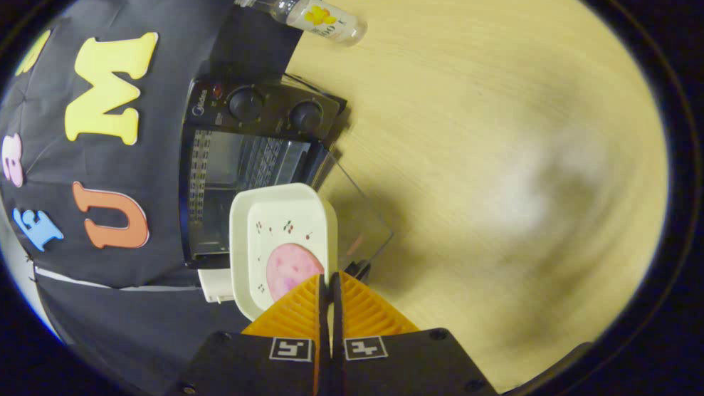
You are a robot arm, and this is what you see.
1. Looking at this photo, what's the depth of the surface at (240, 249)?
21.6 cm.
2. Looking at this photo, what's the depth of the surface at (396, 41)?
21.7 cm.
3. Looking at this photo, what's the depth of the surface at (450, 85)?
18.2 cm.
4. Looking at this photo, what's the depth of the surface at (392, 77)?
23.1 cm.
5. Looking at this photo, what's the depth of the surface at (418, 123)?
21.6 cm.
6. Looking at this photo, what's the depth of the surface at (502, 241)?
16.0 cm.
